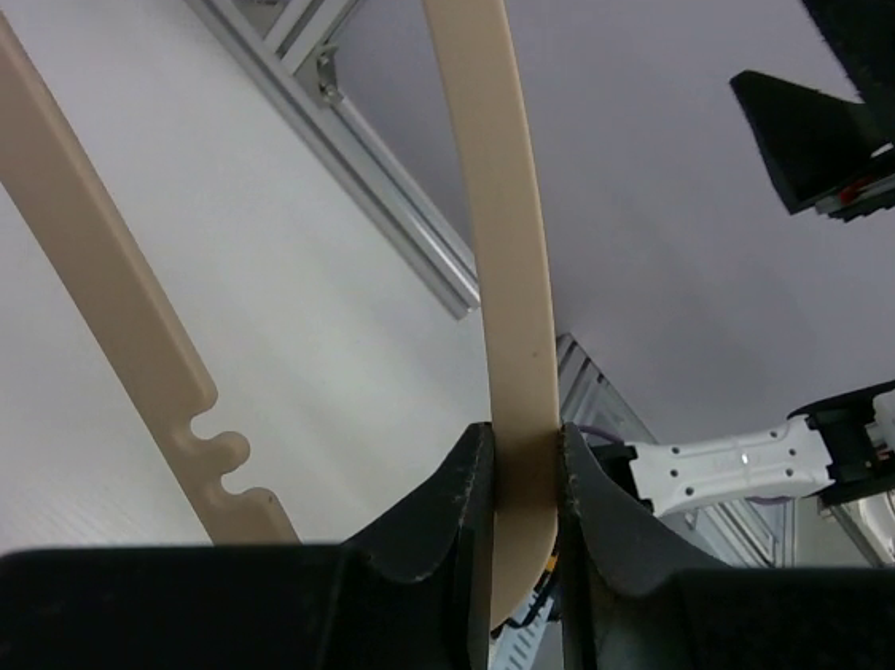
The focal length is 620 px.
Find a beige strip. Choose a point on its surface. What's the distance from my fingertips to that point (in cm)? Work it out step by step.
Where the fingertips would meet: pixel (521, 439), depth: about 14.9 cm
Beige strip: pixel (48, 175), depth: about 11.7 cm
Ahead = object depth - fingertip depth = 11.7 - 14.9 = -3.2 cm
Right of the fingertips: about -9.0 cm
Down from the fingertips: about -5.4 cm
Straight-line distance = sqrt(ahead^2 + right^2 + down^2) = sqrt((-3.2)^2 + (-9.0)^2 + (-5.4)^2) = 11.0 cm
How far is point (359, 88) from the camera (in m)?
0.73
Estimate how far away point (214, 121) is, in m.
0.54
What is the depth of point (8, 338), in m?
0.36
